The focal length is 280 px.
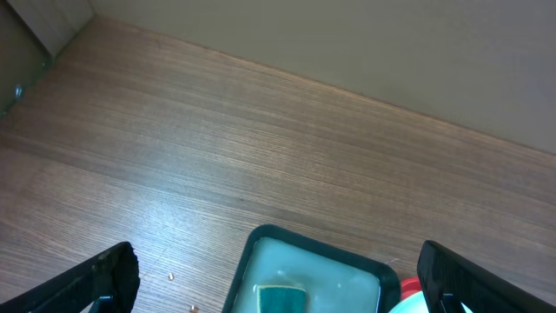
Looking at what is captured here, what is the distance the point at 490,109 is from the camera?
1.438ft

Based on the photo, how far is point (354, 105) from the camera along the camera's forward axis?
1.569 ft

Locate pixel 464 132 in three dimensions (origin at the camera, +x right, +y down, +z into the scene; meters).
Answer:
(0.314, -0.042, 0.473)

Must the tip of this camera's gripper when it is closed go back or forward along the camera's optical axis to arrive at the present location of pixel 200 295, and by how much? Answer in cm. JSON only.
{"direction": "forward", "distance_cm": 24.2}

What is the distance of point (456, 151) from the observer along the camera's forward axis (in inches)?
17.91

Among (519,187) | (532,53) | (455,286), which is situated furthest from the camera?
(519,187)

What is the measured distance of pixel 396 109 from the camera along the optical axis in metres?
0.482

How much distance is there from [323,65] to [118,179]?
14.00 inches

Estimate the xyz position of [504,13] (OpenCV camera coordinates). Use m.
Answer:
(0.255, -0.163, 0.316)

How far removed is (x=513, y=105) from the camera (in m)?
0.419

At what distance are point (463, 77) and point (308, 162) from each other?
0.254 meters

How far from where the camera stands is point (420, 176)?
43.0 centimetres

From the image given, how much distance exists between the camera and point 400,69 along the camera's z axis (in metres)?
0.425

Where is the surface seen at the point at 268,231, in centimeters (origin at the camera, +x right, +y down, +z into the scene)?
(-1.4, 9.7, 36.9)

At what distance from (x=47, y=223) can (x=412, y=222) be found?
0.488m

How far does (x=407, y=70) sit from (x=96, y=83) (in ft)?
1.617

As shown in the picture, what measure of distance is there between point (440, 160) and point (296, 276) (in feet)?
0.950

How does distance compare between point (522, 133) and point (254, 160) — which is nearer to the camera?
point (254, 160)

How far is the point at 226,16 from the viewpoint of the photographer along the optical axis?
1.436ft

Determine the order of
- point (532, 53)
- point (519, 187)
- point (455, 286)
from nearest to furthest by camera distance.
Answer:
point (455, 286) → point (532, 53) → point (519, 187)

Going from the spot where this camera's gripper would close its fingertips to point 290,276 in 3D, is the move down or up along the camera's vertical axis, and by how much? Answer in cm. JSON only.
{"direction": "down", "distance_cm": 11.6}

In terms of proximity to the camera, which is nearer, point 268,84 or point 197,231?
point 197,231

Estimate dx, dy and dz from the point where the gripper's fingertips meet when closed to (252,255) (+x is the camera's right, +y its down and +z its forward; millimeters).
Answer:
(-32, 91, 262)

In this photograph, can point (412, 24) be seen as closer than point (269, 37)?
Yes

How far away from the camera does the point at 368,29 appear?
384mm

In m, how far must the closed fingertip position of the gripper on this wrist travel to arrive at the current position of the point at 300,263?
0.284

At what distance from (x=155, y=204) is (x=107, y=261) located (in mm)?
324
